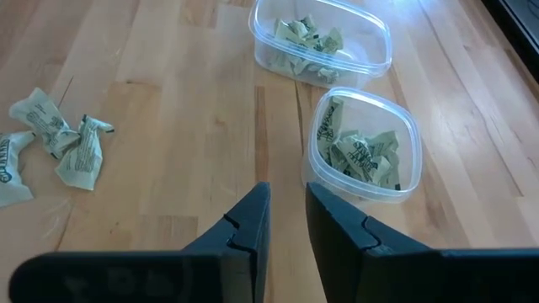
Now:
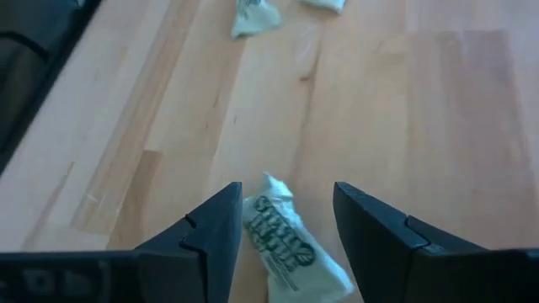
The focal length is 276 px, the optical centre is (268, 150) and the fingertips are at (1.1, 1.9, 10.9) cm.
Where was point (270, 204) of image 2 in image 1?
out of view
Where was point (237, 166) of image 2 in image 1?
out of view
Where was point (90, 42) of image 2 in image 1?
out of view
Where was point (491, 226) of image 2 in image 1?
out of view
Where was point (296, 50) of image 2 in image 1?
[44, 227]
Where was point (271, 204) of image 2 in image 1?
out of view
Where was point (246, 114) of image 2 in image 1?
out of view
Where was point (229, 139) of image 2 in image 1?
out of view
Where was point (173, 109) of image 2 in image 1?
out of view
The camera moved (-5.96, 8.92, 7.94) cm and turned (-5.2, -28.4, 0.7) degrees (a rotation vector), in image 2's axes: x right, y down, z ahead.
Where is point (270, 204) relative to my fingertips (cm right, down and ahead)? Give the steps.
Match in image 1: out of view, so can't triangulate
Depth by eye ≈ 11.5 cm
Right of the camera = (x - centre x) · depth / focal length = (270 - 268) · 11.5 / 276 = 0.1 cm
Down from the camera = (y - centre y) · depth / focal length = (204 - 150) · 11.5 / 276 = 2.2 cm
From the fingertips = (right, down, depth) - fingertips = (0.1, 2.2, 11.5) - (1.1, 1.9, 10.9) = (-1.0, 0.3, 0.6) cm
Would the fingertips close on that exact spot? yes
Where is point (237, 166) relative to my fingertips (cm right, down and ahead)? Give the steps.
Match in image 1: out of view, so can't triangulate
Depth by eye ≈ 13.3 cm
Right of the camera = (x - centre x) · depth / focal length = (237 - 268) · 13.3 / 276 = -1.5 cm
Down from the camera = (y - centre y) · depth / focal length = (166 - 150) · 13.3 / 276 = 0.8 cm
From the fingertips = (right, down, depth) - fingertips = (-1.5, 0.8, 13.3) - (1.1, 1.9, 10.9) = (-2.6, -1.1, 2.4) cm
Would the fingertips close on that exact spot? no
